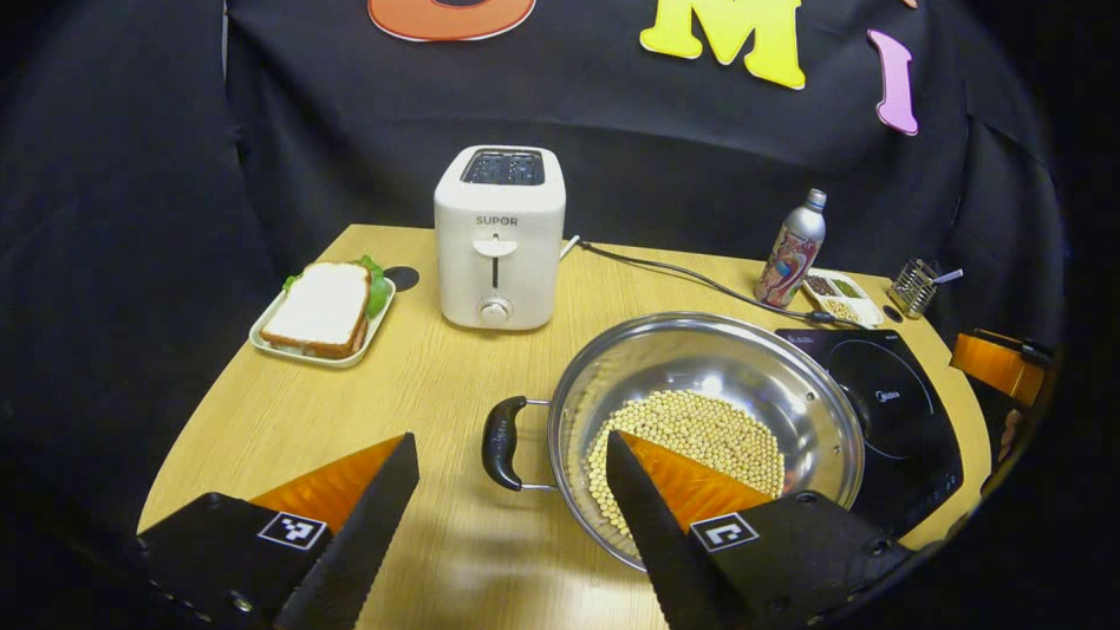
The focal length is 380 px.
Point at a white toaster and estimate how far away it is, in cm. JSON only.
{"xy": [502, 195], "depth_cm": 32.2}
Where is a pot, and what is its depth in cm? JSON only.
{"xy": [696, 351], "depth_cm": 31.4}
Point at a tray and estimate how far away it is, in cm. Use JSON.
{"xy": [260, 343], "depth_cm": 30.9}
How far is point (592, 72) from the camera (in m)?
0.514
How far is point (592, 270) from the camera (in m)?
0.500
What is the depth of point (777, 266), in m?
0.420
